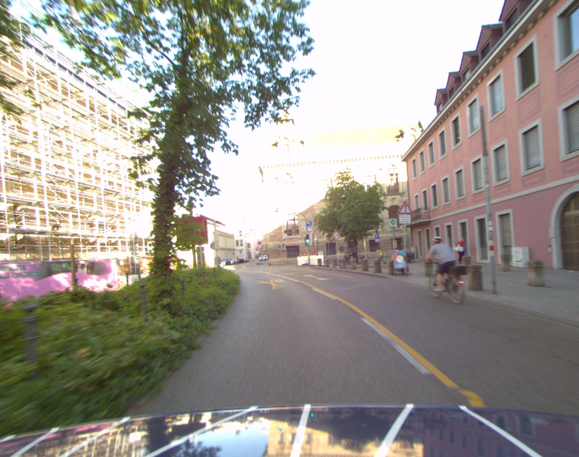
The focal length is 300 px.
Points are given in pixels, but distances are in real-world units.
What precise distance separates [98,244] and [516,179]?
29619mm

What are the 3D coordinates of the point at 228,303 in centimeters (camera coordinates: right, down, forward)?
(-179, 230, 907)

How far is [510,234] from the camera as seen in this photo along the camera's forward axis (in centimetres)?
1531

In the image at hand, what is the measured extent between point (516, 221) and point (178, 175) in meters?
16.1

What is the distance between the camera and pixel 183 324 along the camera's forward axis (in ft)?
19.9

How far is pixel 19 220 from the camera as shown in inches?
887

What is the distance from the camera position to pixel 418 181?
97.1 feet

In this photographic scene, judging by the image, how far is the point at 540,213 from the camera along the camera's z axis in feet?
42.4

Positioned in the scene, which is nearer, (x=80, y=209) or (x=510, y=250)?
(x=510, y=250)

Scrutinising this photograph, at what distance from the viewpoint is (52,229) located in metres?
22.6

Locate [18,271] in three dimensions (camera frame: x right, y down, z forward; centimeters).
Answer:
(-1218, 204, 1440)

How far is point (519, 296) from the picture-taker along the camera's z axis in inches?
324

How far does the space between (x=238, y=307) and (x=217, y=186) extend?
4178 millimetres

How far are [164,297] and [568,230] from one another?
15.0 metres

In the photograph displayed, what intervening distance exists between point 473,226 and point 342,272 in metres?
8.97

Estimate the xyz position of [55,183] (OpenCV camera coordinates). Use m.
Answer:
(-17.46, -3.20, 24.29)

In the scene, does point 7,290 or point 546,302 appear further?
point 7,290

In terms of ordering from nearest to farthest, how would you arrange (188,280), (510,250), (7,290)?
1. (188,280)
2. (7,290)
3. (510,250)

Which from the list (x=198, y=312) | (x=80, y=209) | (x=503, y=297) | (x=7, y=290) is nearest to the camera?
(x=198, y=312)

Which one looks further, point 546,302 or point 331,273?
point 331,273

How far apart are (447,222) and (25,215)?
30.8 meters

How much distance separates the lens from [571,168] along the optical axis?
1117 centimetres

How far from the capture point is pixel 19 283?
1428 cm
